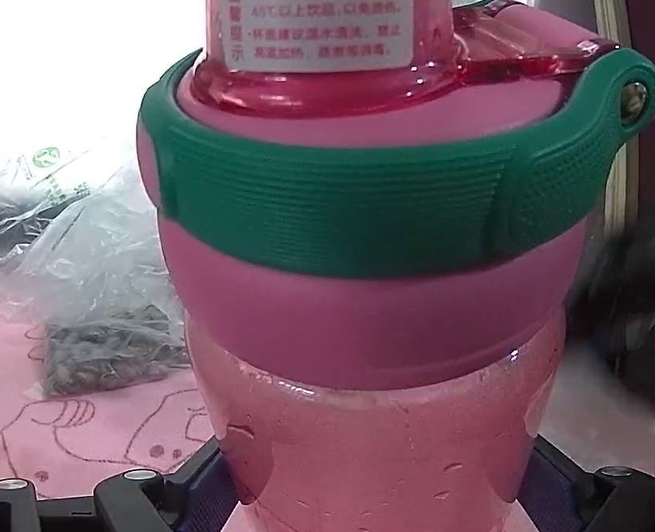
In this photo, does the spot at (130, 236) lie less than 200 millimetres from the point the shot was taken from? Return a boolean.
false
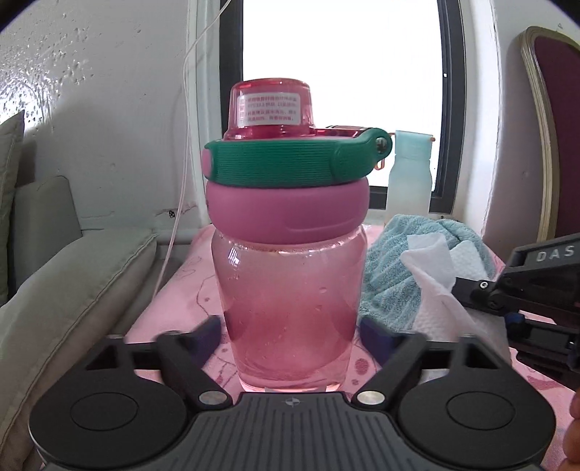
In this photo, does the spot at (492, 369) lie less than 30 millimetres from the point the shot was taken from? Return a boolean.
false
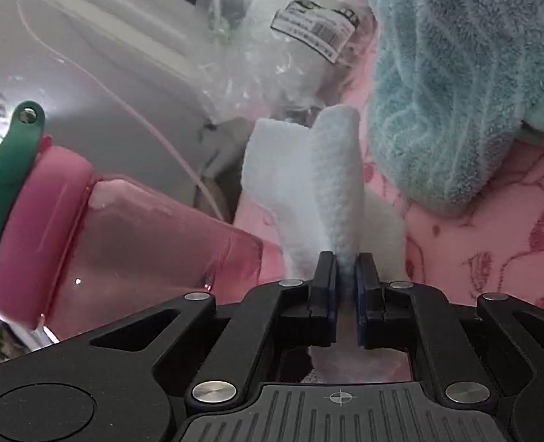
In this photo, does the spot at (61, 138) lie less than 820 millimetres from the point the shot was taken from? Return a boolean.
true
